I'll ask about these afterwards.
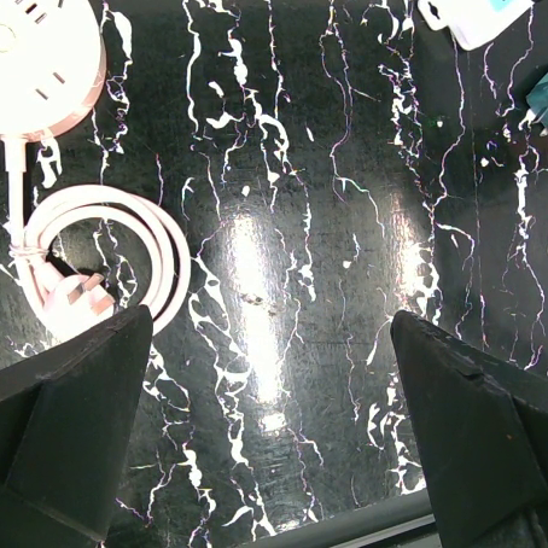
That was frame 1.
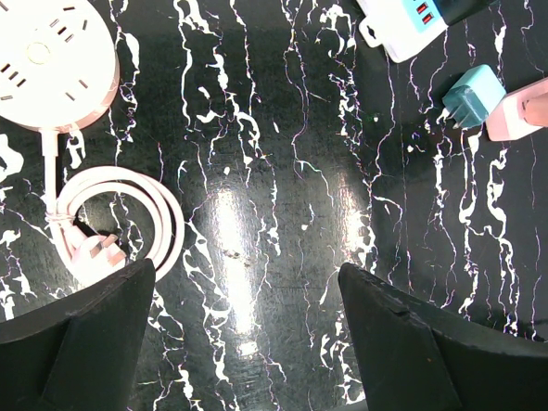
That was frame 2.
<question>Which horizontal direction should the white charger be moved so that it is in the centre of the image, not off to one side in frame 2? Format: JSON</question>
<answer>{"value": "right"}</answer>
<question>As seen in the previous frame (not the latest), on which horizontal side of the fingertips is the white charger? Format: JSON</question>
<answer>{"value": "left"}</answer>
